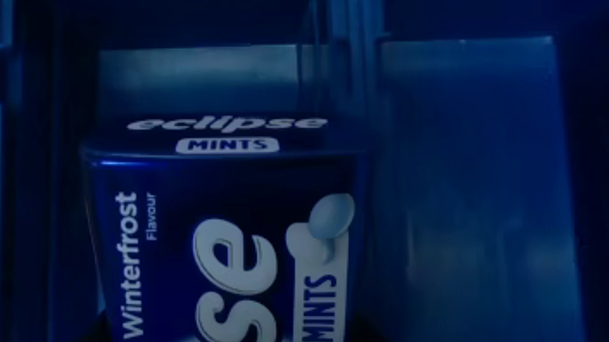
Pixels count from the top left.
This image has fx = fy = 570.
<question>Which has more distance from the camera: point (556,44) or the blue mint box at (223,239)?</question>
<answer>point (556,44)</answer>
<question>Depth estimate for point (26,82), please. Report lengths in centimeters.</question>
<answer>15 cm</answer>
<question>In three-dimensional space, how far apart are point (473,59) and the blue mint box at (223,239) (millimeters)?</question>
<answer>188 mm</answer>
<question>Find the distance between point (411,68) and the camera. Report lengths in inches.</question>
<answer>9 in</answer>
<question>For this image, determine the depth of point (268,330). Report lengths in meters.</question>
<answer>0.06 m</answer>
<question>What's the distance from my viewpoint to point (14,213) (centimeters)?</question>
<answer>14 cm</answer>
